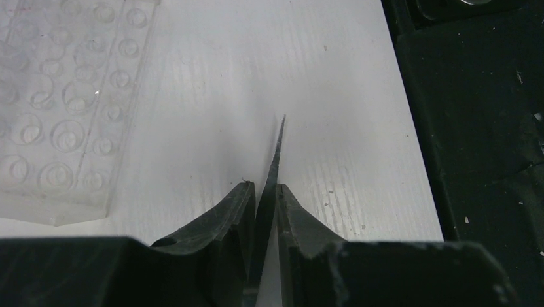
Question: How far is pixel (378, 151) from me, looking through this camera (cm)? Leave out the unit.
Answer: 15.9

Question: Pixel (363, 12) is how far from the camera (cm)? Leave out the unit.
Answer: 17.2

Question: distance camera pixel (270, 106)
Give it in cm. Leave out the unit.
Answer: 16.1

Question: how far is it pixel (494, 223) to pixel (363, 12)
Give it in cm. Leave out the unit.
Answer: 14.3

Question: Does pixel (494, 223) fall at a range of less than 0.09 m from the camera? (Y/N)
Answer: N

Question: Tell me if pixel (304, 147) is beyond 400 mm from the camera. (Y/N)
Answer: N

